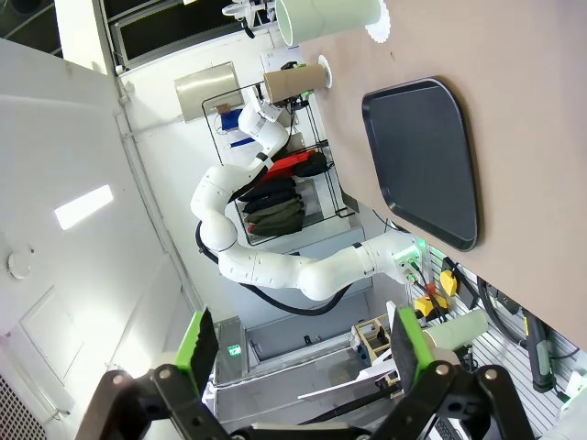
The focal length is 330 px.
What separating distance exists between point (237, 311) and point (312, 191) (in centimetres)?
225.1

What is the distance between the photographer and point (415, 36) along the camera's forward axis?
433 millimetres

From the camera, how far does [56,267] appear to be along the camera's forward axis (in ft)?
7.589

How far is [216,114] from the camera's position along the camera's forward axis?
4244 millimetres

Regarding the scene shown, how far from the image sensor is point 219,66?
4.045 meters

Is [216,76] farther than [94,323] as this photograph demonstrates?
Yes

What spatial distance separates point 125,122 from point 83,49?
4.071 ft

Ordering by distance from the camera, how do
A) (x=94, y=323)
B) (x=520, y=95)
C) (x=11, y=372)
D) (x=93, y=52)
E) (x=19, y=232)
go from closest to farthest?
(x=520, y=95)
(x=11, y=372)
(x=19, y=232)
(x=94, y=323)
(x=93, y=52)

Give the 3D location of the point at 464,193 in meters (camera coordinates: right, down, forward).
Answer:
(0.282, -0.057, 0.467)

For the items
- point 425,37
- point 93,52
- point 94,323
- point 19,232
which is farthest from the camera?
point 93,52

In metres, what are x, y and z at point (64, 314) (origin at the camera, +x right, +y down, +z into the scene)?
(-1.757, 0.679, 2.224)

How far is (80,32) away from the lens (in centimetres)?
321.9

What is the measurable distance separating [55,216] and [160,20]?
3.142m

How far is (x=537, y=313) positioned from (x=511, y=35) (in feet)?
1.164

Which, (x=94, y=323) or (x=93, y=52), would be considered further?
(x=93, y=52)

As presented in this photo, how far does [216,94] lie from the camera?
4.157 meters

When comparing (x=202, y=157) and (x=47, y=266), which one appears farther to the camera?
(x=202, y=157)

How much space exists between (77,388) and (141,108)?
11.994 ft

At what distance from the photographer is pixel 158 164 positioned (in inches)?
173.83

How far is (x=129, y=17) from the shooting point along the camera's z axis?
370.1 cm

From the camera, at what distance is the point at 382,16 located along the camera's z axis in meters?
0.493

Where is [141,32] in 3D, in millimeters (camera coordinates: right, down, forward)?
(-2008, -2800, 3855)

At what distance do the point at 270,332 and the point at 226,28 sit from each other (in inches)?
173.02
